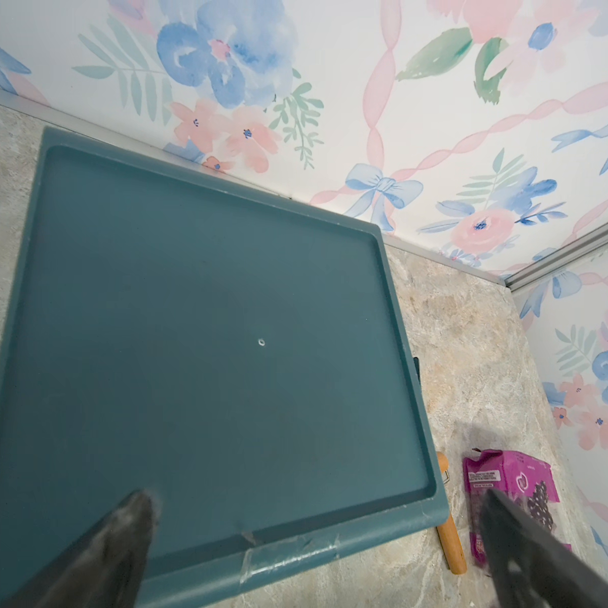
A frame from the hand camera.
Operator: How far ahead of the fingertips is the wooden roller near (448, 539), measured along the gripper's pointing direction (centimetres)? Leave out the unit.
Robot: 19.9
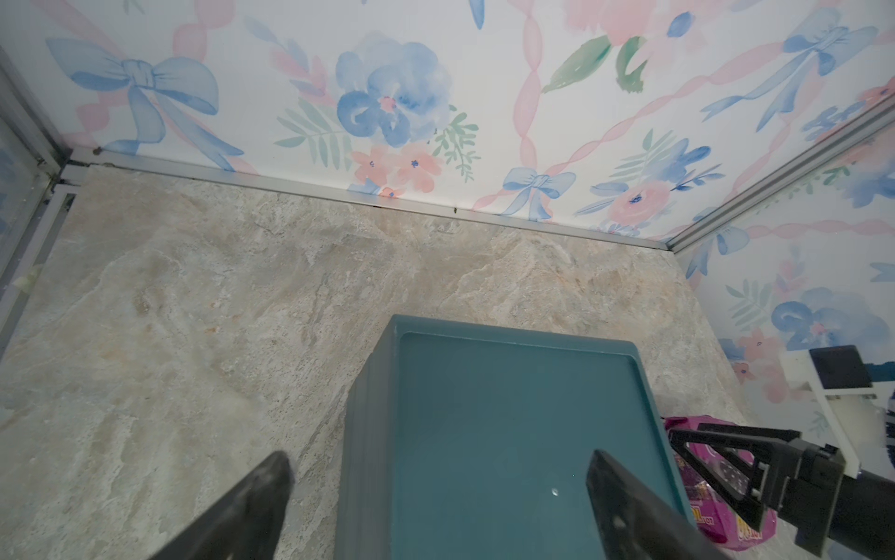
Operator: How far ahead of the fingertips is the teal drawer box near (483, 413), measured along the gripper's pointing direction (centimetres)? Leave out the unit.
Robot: 6.9
